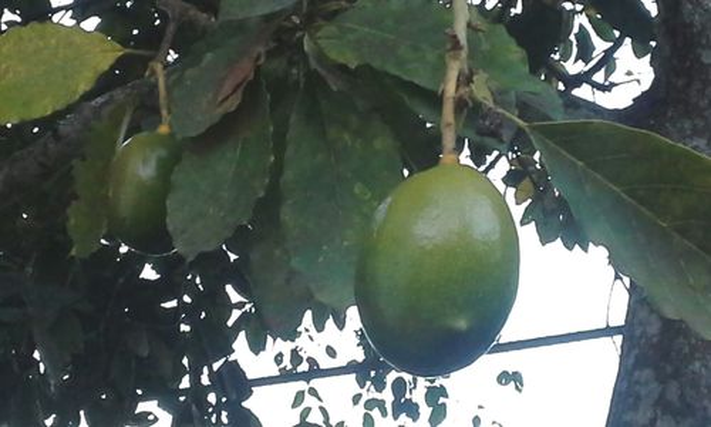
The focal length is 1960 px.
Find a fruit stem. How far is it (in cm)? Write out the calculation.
Location: (161, 91)
Edge pixels: (157, 61), (167, 125)
Span in the image = sqrt((167 - 157)**2 + (125 - 61)**2) = 65 px
Actual span ~ 4.1 cm
Distance from the camera = focal length * actual span / span in the image = 1960 * 4.1 / 65 = 123.6 cm
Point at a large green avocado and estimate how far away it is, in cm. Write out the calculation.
Location: (438, 271)
Edge pixels: (415, 373), (461, 165)
Span in the image = sqrt((461 - 415)**2 + (373 - 165)**2) = 213 px
Actual span ~ 11.1 cm
Distance from the camera = focal length * actual span / span in the image = 1960 * 11.1 / 213 = 102.1 cm
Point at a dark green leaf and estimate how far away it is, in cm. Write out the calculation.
Location: (333, 190)
Edge pixels: (324, 301), (341, 96)
Span in the image = sqrt((341 - 324)**2 + (301 - 96)**2) = 206 px
Actual span ~ 12.6 cm
Distance from the camera = focal length * actual span / span in the image = 1960 * 12.6 / 206 = 119.9 cm
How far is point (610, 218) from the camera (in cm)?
108.3
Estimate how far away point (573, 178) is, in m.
1.092
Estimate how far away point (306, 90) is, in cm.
124.3
